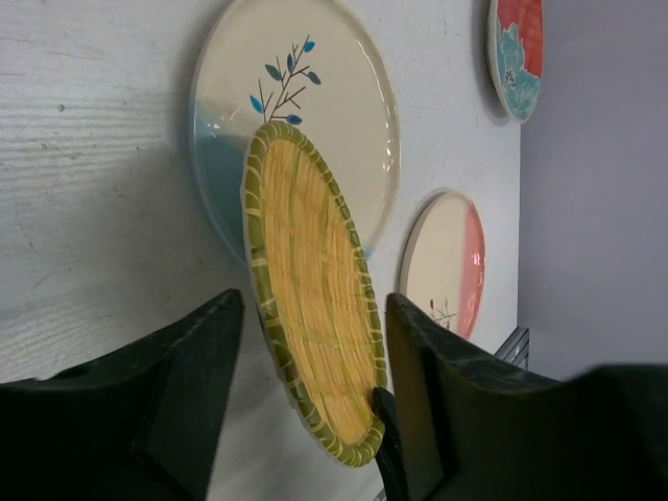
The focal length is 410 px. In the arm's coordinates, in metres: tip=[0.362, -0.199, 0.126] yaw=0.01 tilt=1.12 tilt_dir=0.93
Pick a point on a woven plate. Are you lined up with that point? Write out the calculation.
Woven plate: at (313, 292)
Spot straight below the gripper: (280, 295)
Offset right in the image ≈ 0.036 m
Offset up in the image ≈ -0.005 m
Image right, in the arm's axes = (cos(yaw), sin(yaw)) = (cos(0.01), sin(0.01)) = (1.000, 0.010)
Image up, in the arm's axes = (-sin(yaw), cos(yaw)) = (-0.010, 1.000)
Move = offset right × image right + offset up × image up = 0.036 × (1.000, 0.010) + (-0.005) × (-0.010, 1.000) = (0.036, -0.005) m
Target = tip + move = (0.362, -0.199) + (0.036, -0.005) = (0.398, -0.204) m
Distance to move = √(0.036² + (-0.005)²) = 0.036 m
Lined up (within 0.02 m)? 0.036 ≥ 0.02, so no
